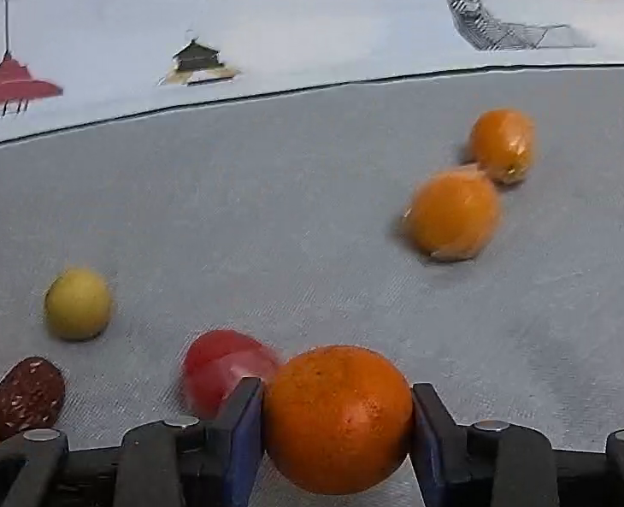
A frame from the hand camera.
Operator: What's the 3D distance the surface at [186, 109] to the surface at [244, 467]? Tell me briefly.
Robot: The distance of the surface at [186, 109] from the surface at [244, 467] is about 0.294 m.
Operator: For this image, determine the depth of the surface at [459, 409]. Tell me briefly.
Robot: Looking through the camera, the surface at [459, 409] is about 0.188 m away.
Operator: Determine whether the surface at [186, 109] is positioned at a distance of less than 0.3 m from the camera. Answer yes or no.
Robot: No
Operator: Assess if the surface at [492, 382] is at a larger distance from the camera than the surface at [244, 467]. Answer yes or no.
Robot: Yes
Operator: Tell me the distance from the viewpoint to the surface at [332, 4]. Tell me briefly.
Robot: In this image, the depth of the surface at [332, 4] is roughly 0.462 m.
